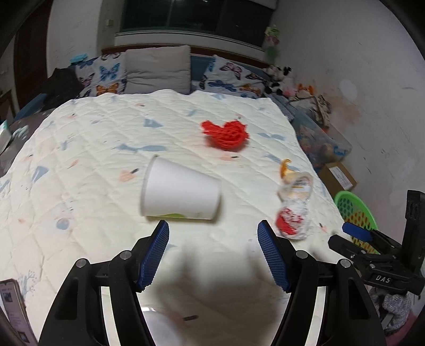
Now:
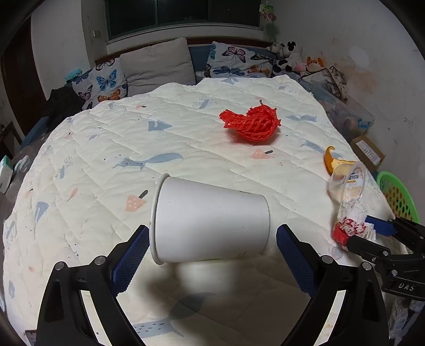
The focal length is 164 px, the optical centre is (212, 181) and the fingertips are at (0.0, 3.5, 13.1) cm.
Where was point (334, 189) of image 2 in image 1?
[283, 191]
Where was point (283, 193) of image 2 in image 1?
[239, 186]
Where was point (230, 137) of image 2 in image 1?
[207, 141]
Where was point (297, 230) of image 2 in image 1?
[246, 213]
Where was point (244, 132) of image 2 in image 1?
[217, 139]
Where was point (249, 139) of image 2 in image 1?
[221, 145]
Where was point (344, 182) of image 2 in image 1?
[291, 186]
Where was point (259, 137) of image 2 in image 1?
[228, 144]
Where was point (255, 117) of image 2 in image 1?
[227, 129]
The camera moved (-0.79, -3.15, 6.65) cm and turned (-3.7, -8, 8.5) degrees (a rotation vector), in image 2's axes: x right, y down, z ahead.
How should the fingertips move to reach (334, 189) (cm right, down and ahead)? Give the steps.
Match in image 1: (283, 191)
Lens distortion: too large to triangulate
Estimated depth ≈ 16.8 cm
Right of the camera ≈ 15.9 cm
Down from the camera ≈ 1.1 cm
Offset = (right, down, depth) − fingertips = (15.9, 1.1, 16.8) − (0.0, 3.5, 13.1) = (15.9, -2.4, 3.7) cm
Between the fingers? no
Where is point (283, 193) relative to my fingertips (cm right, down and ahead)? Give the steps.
Match in image 1: (239, 186)
Lens distortion: small
Without the rotation = (239, 186) rotated by (3.7, 8, -8.5) degrees = (263, 169)
Shift in y = 169 − 193 = -24 px
Pixels from centre = 169 − 181 = -12 px
Depth = (focal length × move down − pixels from centre × move ahead) ÷ shift = (164 × (-3.15) − (-12) × 6.65) ÷ (-24) = (-516.6 − (-79.8)) ÷ (-24) = -436.8 ÷ (-24) = 18.2 cm
Right of the camera ≈ 8.5 cm
Down from the camera ≈ 1.4 cm
Offset = (right, down, depth) − fingertips = (8.5, 1.4, 18.2) − (0.0, 3.5, 13.1) = (8.5, -2.1, 5.1) cm
Between the fingers? no
